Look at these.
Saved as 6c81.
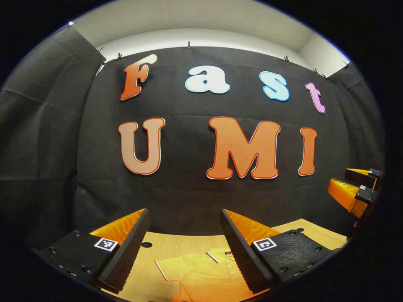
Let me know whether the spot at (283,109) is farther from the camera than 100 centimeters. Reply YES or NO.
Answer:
NO
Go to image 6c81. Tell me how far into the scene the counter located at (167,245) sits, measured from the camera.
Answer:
~49.3 centimeters
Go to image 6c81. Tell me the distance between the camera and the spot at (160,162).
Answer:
~62.0 centimeters
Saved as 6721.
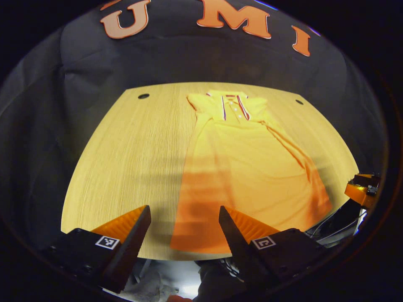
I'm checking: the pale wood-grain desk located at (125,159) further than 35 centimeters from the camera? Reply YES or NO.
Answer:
NO
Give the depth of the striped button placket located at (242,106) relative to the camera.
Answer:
~40.2 centimeters
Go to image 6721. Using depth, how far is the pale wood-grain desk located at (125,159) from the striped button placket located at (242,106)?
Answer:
~37.7 centimeters
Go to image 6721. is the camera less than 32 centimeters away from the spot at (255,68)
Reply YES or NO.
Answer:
NO
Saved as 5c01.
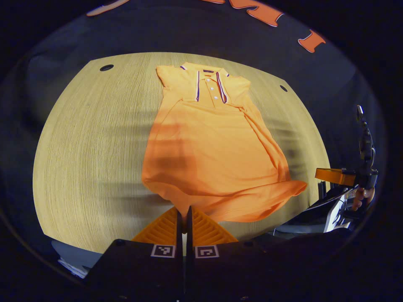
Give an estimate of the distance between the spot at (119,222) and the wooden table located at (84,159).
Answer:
~16.8 centimeters
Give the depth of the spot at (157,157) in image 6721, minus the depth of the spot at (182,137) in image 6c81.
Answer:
-39.2 centimeters
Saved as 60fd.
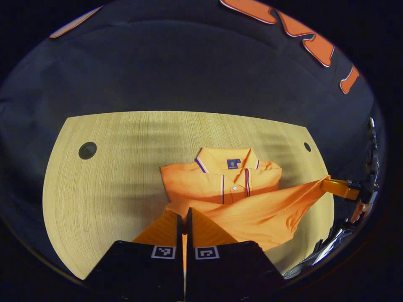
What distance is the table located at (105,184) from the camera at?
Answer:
~24.1 centimeters
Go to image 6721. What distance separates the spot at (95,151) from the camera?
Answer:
~24.8 centimeters
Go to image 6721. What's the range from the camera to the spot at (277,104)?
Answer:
~45.3 centimeters
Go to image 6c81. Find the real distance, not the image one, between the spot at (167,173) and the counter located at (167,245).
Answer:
~42.6 centimeters
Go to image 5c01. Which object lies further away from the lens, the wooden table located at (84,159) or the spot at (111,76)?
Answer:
The spot at (111,76)
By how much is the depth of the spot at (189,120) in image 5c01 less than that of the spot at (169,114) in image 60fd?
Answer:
11.2 centimeters
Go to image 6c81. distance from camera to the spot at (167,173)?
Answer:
~62.2 centimeters
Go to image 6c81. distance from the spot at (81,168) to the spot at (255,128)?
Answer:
~100.6 centimeters
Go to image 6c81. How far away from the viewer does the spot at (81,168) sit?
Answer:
~54.9 centimeters
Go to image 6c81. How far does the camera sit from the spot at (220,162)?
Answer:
~63.2 centimeters
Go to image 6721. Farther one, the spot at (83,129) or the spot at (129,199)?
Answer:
The spot at (83,129)
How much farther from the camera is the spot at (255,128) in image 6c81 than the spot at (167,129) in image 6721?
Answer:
32.8 centimeters
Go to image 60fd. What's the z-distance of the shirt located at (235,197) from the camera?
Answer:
~30.1 centimeters
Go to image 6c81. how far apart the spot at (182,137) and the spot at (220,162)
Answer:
~23.0 centimeters
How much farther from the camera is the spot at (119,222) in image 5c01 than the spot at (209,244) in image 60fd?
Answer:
10.7 centimeters
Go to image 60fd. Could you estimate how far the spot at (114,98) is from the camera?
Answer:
~30.5 centimeters
